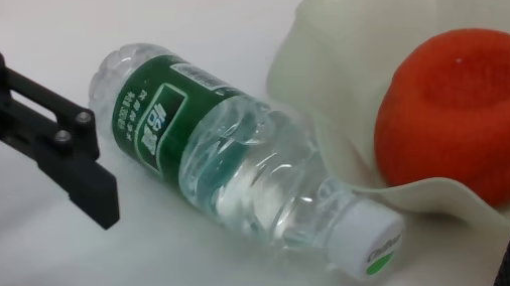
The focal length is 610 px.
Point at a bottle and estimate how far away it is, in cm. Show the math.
Position in the image: (243, 160)
Edges: (215, 219), (273, 109)
Apparent span = sqrt((273 - 215)^2 + (219 - 109)^2) = 124 px
Physical span: about 5.8 cm
Depth = focal length * physical span / apparent span = 610 * 5.8 / 124 = 28.5 cm
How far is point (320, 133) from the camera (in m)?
0.278
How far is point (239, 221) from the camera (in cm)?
28.1
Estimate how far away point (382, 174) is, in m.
0.309
